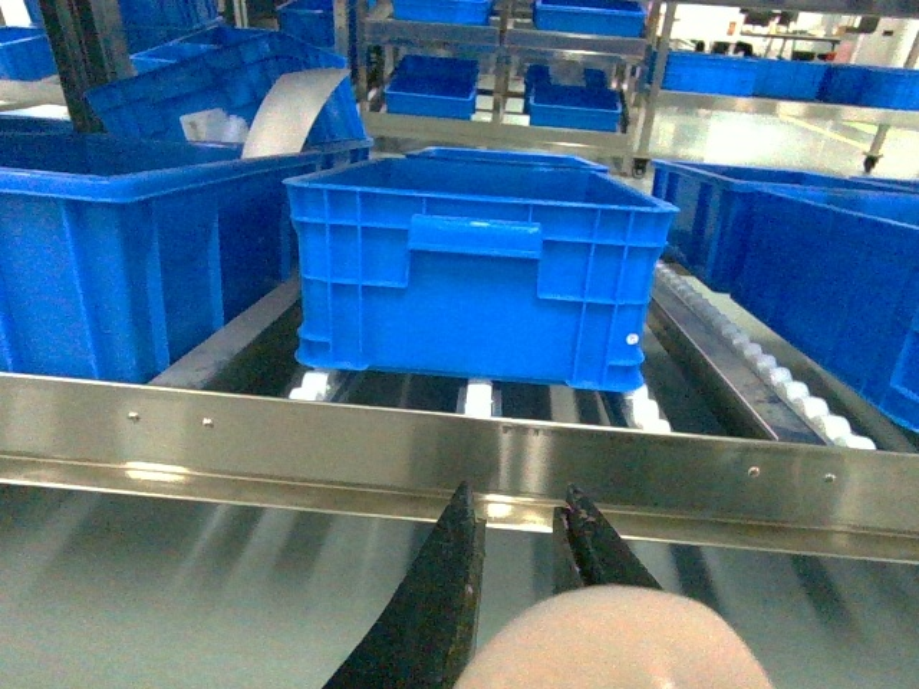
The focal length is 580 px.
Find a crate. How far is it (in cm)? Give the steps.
Pixel: (470, 269)
Edges: (300, 256), (651, 283)
Size in pixels = √((651 − 300)² + (283 − 256)²) = 352 px
Actual size ≈ 28.8 cm
Distance = focal length × actual size ÷ size in pixels = 580 × 28.8 ÷ 352 = 47.5 cm
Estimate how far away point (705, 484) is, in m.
0.436
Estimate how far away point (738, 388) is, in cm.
50.3
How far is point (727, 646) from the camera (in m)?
0.065
